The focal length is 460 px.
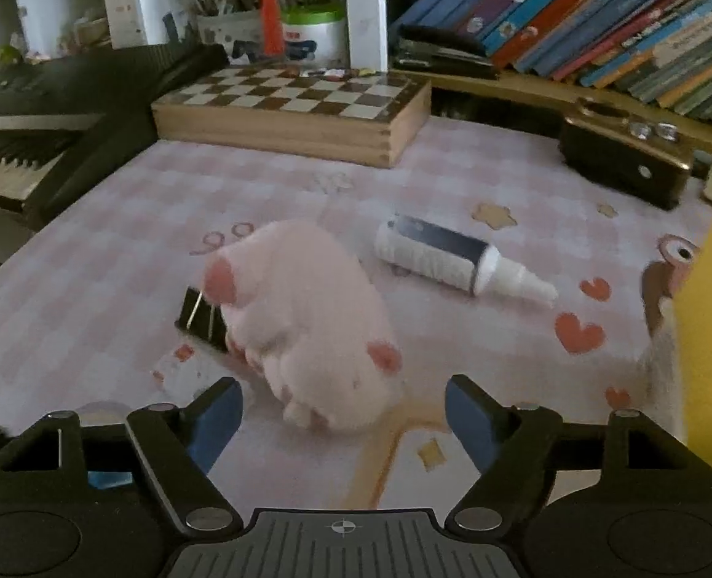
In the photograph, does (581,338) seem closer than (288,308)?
No

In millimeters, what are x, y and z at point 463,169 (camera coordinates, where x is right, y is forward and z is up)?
(99, 402, 109)

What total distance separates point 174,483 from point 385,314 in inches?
6.17

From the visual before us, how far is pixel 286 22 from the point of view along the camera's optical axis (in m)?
0.539

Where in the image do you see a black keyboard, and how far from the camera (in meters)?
(31,126), 0.515 meters

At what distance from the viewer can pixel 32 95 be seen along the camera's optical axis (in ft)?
1.916

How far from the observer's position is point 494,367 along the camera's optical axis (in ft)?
0.798

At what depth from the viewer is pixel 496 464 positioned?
0.073 metres

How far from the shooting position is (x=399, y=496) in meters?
0.193

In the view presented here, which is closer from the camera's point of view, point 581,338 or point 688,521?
point 688,521

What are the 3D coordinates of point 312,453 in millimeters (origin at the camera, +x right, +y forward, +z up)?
(-21, 211, -79)

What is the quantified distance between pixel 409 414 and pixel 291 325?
79 mm

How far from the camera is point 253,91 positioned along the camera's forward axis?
44.8 centimetres

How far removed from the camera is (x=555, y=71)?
480 millimetres

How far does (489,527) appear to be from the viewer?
53 mm

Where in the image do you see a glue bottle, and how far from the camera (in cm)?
(458,258), 26.8 cm

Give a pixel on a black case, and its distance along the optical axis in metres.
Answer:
(623, 160), 0.353 metres

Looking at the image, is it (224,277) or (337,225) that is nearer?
(224,277)

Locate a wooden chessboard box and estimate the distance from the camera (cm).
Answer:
(295,112), 40.0 cm

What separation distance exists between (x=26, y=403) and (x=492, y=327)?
11.51 inches

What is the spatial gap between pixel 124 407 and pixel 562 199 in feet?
1.199
